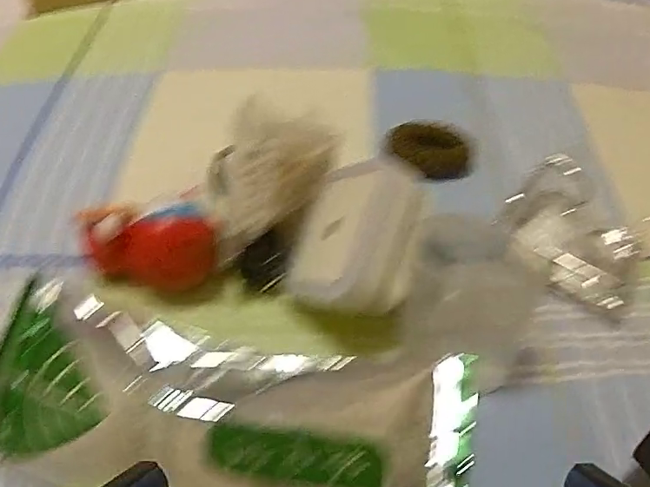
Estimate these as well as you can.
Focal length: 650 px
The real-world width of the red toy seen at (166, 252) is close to 0.032 meters.
